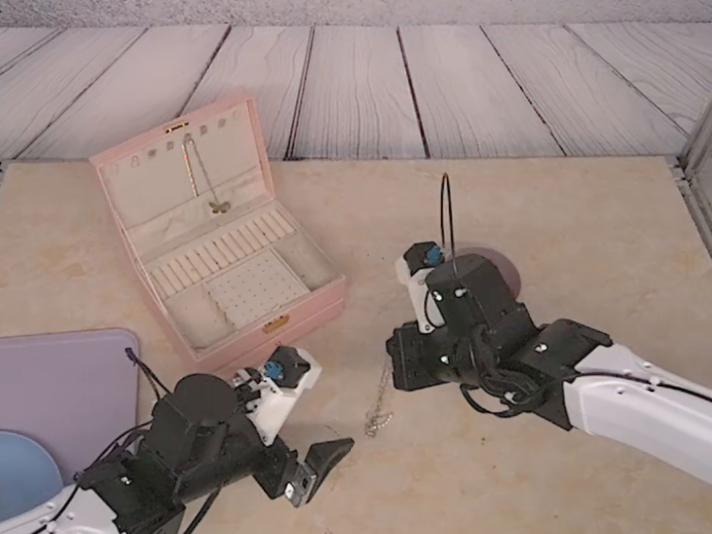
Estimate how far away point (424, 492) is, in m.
0.882
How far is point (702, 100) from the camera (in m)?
1.179
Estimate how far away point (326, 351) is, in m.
1.001
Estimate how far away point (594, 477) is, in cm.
89.7
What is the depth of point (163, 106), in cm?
118.3
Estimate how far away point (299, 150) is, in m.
1.263
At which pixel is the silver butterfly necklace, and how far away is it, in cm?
(189, 142), 97.8 cm
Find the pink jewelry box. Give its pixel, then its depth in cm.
(222, 266), 101.8 cm
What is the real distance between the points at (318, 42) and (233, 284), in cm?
38.2
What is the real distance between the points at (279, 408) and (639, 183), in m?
0.801
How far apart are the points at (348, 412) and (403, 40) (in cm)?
53.7
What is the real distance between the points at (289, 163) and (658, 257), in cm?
59.1
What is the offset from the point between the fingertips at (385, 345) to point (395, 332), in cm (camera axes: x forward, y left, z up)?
-10.3, 0.2, 3.1
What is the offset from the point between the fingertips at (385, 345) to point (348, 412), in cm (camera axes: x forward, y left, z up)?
8.7, 3.6, -10.0
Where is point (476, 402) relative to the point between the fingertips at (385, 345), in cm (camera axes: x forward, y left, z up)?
-12.0, -7.7, -3.6
